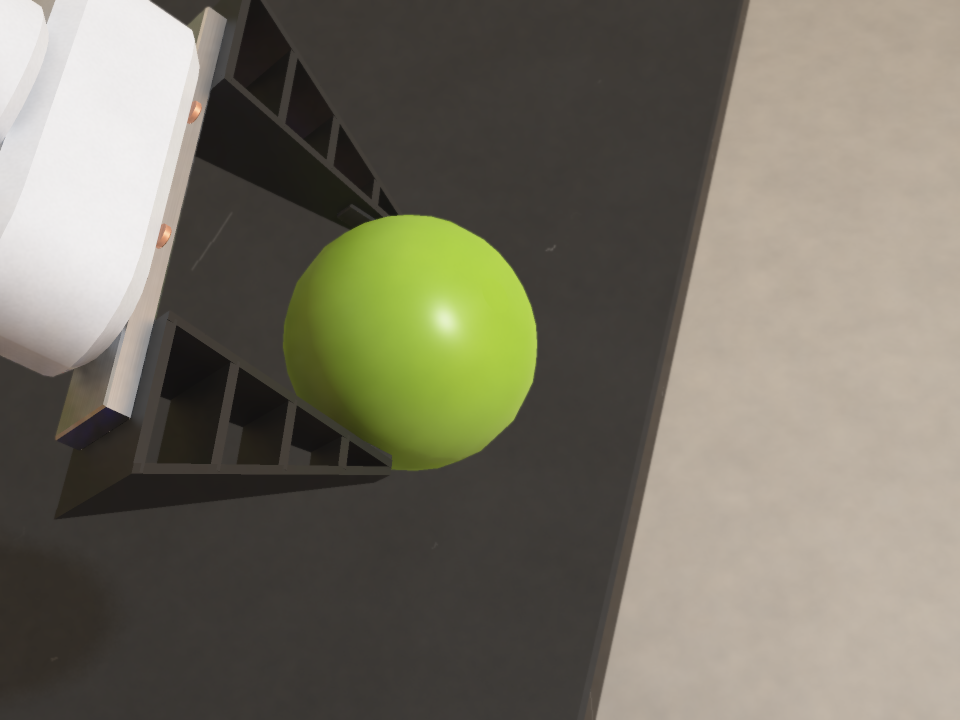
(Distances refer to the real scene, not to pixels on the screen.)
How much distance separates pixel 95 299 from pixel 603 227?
1.321 ft

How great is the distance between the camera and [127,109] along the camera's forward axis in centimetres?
23.7

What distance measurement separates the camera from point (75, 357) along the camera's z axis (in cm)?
22.5

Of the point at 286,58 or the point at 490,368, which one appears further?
the point at 286,58

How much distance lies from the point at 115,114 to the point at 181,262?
0.39m

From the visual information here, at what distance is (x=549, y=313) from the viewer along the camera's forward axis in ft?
1.82

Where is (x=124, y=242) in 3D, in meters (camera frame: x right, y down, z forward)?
(-0.065, -0.022, 0.224)

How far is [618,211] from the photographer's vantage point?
605mm

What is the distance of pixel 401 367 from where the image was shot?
0.864 ft

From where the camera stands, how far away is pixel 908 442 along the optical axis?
1317 mm

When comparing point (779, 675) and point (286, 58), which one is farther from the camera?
point (779, 675)

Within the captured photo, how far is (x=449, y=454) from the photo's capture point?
0.919 feet

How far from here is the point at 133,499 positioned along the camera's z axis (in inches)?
9.07

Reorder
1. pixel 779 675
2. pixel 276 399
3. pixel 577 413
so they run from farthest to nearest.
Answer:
pixel 779 675 → pixel 577 413 → pixel 276 399

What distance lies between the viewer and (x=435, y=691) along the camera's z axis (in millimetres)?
421

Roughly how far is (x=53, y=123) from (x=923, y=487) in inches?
46.99

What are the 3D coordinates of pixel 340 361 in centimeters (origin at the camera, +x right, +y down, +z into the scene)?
(-3.1, 0.0, 26.6)

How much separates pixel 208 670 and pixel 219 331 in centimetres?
18.5

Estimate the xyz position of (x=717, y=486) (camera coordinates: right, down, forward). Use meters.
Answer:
(0.254, 0.135, 1.302)

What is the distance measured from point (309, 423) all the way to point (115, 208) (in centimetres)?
6.2

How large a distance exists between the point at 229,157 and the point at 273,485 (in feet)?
0.28

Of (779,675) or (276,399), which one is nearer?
(276,399)

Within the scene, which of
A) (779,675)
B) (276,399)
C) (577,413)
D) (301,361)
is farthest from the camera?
(779,675)
